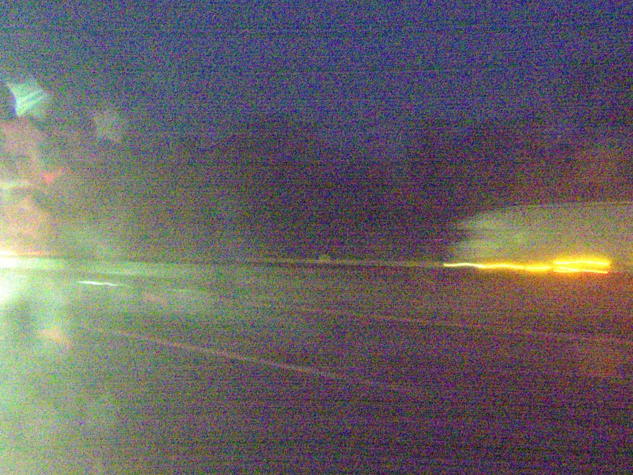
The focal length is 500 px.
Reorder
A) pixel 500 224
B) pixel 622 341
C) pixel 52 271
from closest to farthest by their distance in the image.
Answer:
pixel 622 341 < pixel 52 271 < pixel 500 224

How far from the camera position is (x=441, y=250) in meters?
46.4

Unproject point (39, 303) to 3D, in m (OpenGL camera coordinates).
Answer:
(-6.69, -1.55, -11.47)

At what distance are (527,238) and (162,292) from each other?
70.0 feet

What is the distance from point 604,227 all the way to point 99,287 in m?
23.9

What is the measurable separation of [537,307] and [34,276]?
17.7 meters

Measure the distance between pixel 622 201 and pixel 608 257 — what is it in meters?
2.72

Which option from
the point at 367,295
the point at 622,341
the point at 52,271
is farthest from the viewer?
the point at 52,271

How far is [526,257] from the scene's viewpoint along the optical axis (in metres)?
28.5

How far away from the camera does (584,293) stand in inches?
343

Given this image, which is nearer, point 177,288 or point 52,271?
point 177,288

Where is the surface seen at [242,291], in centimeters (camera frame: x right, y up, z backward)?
(-189, -133, -1249)

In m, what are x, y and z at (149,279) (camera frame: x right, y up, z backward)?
(-5.06, -1.23, -14.79)

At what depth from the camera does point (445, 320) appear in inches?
375

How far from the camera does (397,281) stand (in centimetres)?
1044

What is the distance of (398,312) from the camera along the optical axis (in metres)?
10.1

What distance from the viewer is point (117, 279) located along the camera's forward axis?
620 inches

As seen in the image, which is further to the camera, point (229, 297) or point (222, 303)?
point (229, 297)

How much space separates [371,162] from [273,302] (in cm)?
6021

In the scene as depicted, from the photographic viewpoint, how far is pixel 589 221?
26965mm

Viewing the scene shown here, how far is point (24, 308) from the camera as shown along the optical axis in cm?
1049

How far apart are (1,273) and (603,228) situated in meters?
28.3

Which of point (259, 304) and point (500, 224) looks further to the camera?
point (500, 224)
